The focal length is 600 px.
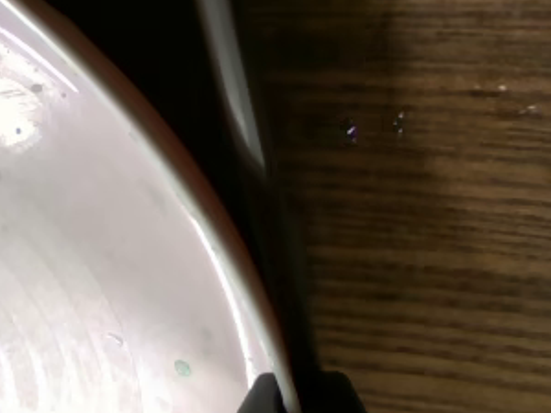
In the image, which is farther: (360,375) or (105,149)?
(360,375)

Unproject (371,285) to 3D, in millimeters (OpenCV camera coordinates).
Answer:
(16, 13, 100)

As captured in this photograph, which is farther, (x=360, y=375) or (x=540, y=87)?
(x=360, y=375)

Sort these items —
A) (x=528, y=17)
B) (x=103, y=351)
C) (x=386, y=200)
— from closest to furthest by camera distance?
1. (x=528, y=17)
2. (x=386, y=200)
3. (x=103, y=351)

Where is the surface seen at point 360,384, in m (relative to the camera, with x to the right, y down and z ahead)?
(0.017, 0.034, 0.115)

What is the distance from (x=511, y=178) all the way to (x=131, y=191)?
57mm

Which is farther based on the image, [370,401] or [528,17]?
[370,401]

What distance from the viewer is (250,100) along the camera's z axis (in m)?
0.084

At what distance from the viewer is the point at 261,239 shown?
0.100 metres

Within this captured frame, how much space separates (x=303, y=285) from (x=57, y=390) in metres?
0.056

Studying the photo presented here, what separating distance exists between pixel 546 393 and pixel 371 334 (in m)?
0.031

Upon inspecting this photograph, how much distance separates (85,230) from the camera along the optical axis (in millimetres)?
102

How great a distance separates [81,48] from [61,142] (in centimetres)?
1.6

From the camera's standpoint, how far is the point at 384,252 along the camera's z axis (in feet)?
0.311

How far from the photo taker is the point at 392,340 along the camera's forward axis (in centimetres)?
10.6

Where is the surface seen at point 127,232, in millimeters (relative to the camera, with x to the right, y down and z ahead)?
(-24, 4, 99)

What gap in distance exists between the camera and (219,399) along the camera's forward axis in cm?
10.6

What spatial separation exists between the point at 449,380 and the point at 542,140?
0.168 ft

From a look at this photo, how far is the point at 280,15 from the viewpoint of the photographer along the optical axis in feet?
0.251

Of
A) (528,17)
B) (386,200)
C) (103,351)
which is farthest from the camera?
(103,351)

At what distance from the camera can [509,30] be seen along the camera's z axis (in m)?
0.069

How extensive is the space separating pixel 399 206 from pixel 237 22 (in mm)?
35

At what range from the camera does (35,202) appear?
0.334 ft
